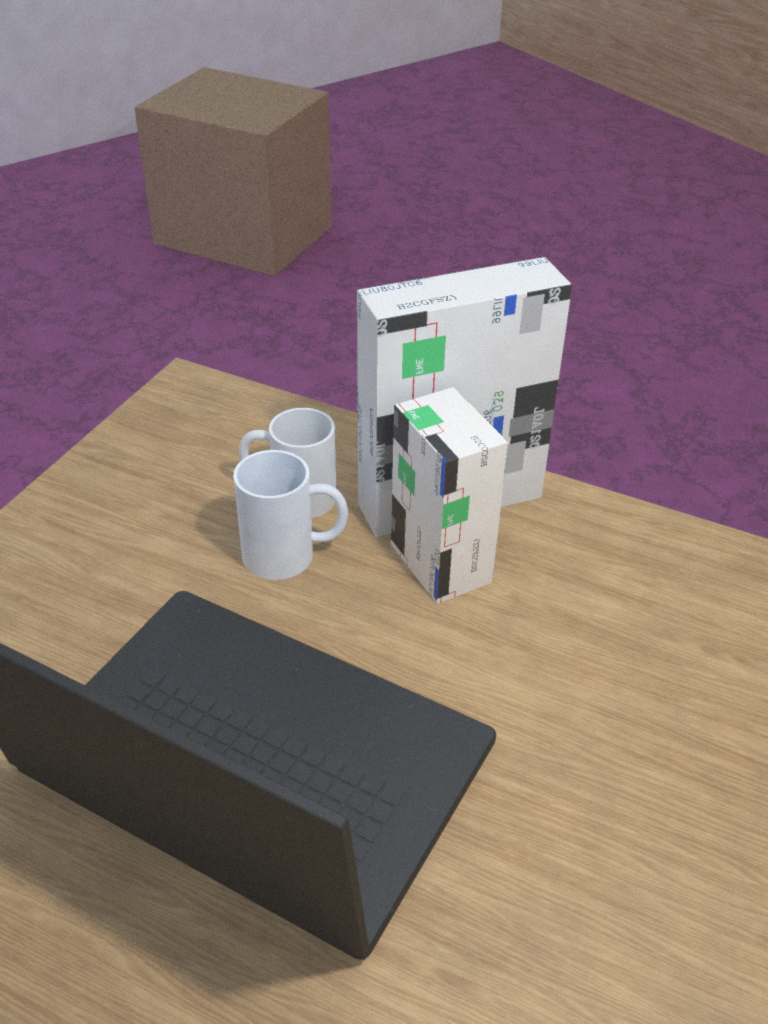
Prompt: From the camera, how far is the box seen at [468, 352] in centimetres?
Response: 101.9 cm

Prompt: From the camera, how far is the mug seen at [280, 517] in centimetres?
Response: 103.3 cm

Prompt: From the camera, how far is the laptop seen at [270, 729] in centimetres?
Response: 93.4 cm

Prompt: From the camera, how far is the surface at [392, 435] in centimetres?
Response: 105.2 cm

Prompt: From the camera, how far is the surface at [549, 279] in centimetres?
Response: 101.6 cm

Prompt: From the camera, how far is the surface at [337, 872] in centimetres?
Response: 68.3 cm

